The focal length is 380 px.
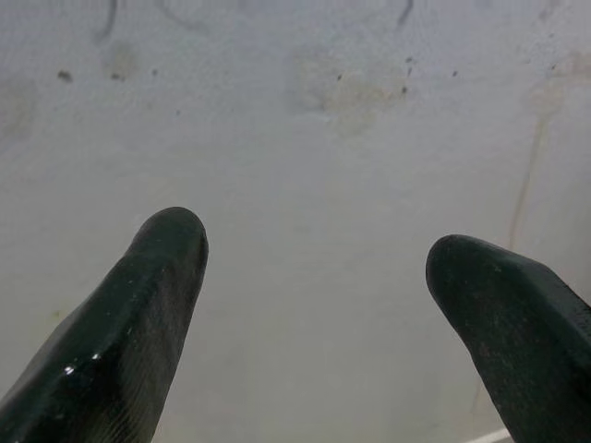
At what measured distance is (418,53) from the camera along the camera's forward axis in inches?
13.30

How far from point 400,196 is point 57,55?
329mm

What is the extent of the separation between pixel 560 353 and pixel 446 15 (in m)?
0.348

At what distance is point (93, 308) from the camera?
0.061m

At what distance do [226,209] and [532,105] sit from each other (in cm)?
34.4

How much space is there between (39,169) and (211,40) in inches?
6.75

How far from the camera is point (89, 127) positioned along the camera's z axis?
0.294m

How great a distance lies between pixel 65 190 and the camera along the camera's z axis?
0.312 m

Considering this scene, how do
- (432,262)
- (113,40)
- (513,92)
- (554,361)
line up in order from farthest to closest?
(513,92) > (113,40) > (432,262) > (554,361)

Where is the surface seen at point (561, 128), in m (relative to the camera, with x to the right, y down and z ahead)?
(0.304, -0.108, 0.431)

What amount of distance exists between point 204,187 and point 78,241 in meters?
0.122

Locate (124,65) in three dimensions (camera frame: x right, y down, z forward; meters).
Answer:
(-0.131, -0.117, 0.281)

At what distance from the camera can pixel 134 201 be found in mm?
333

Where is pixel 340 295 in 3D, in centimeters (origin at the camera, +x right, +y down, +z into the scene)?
(5.1, 9.0, 45.6)

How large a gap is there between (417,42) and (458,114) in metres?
0.090

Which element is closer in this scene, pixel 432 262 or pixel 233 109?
pixel 432 262

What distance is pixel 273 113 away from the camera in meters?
0.328

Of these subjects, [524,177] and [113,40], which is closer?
[113,40]

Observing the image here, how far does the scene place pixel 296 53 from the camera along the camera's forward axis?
309 millimetres

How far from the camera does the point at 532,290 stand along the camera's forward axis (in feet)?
0.227

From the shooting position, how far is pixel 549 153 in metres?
0.444

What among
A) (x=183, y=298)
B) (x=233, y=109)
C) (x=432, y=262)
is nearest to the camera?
(x=183, y=298)

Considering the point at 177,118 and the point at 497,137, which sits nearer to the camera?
the point at 177,118
